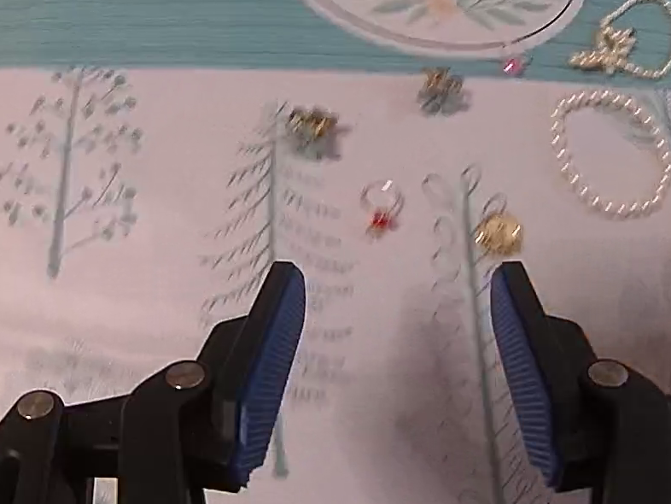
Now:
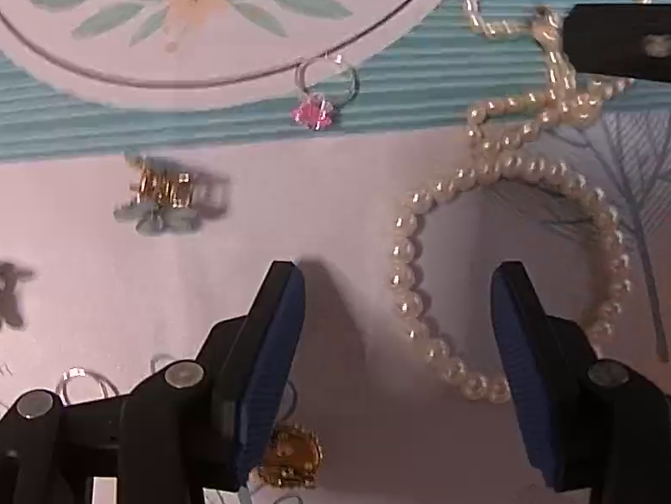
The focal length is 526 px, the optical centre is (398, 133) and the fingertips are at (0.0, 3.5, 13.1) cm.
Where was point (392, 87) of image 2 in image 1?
[549, 61]
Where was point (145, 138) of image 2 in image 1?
[426, 67]
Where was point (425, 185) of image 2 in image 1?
[568, 109]
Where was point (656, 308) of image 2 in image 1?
out of view
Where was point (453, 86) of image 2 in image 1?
[579, 64]
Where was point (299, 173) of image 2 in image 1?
[506, 95]
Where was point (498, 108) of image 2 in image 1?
[603, 77]
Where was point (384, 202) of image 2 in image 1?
[548, 115]
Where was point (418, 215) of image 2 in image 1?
[565, 123]
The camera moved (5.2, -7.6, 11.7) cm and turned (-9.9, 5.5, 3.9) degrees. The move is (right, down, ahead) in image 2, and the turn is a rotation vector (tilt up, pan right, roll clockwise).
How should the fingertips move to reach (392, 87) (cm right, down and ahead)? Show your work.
Same point in image 1: (549, 61)
Lens distortion: small
Without the rotation = (549, 61) rotated by (9.9, -5.5, -3.9) degrees = (492, -41)
Parallax in y = -41 - 87 = -128 px
Pixels from centre = -41 - 133 = -174 px
Depth = (focal length * move down - pixels from centre * move ahead) / parallax = (526 * (-7.6) - (-174) * 11.7) / (-128) = (-3997.6 - (-2035.8)) / (-128) = -1961.8 / (-128) = 15.3 cm
Right of the camera = (x - centre x) * depth / focal length = (392 - 398) * 15.3 / 526 = -0.2 cm
Down from the camera = (y - centre y) * depth / focal length = (87 - 133) * 15.3 / 526 = -1.3 cm
From the fingertips = (right, down, depth) - fingertips = (-0.2, -1.3, 15.3) - (0.0, 3.5, 13.1) = (-0.2, -4.8, 2.2) cm
Would closing now pinch that exact spot? no
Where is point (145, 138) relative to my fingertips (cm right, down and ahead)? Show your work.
Same point in image 1: (426, 67)
Lens distortion: too large to triangulate
Depth by eye ~ 12.9 cm
Right of the camera ~ -6.8 cm
Down from the camera ~ 0.1 cm
From the fingertips = (right, down, depth) - fingertips = (-6.8, 0.1, 12.9) - (0.0, 3.5, 13.1) = (-6.8, -3.4, -0.2) cm
Would closing now pinch that exact spot? no
